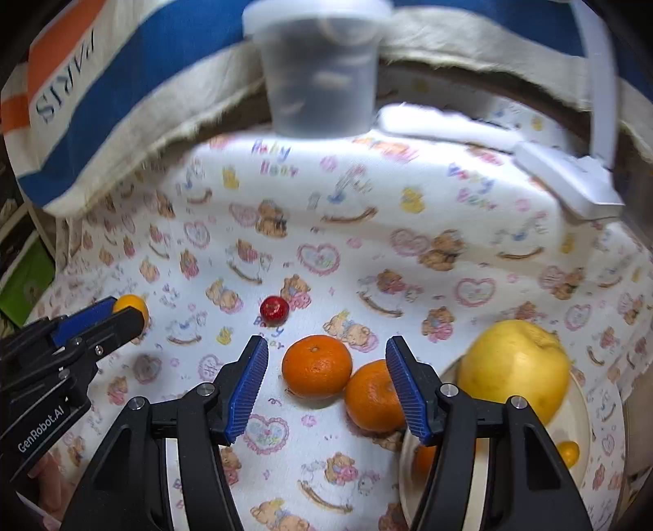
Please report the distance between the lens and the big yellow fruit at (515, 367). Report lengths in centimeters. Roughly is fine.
10 cm.
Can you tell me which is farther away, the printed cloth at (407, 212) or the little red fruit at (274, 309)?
The little red fruit.
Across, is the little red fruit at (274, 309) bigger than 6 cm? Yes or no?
No.
